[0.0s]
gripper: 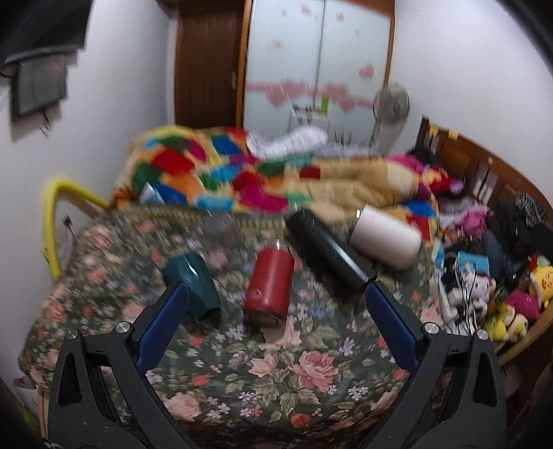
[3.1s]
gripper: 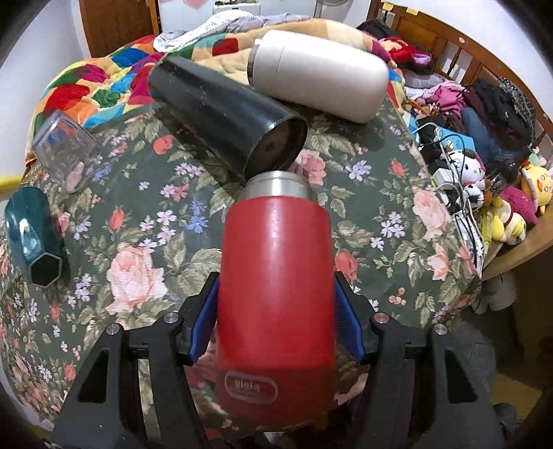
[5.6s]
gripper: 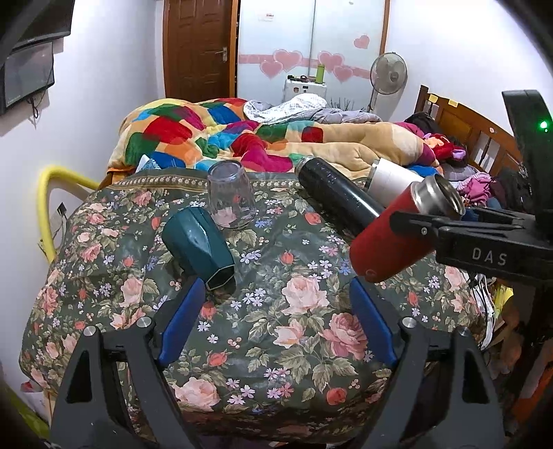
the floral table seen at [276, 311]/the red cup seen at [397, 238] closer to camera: the red cup
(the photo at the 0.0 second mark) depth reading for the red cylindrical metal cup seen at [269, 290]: 10 inches
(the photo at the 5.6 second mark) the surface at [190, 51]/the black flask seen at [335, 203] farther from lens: the surface at [190, 51]
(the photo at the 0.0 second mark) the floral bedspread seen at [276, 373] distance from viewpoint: 9 inches
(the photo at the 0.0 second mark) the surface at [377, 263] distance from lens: 15 inches
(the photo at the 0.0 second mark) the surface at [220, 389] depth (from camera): 8 inches
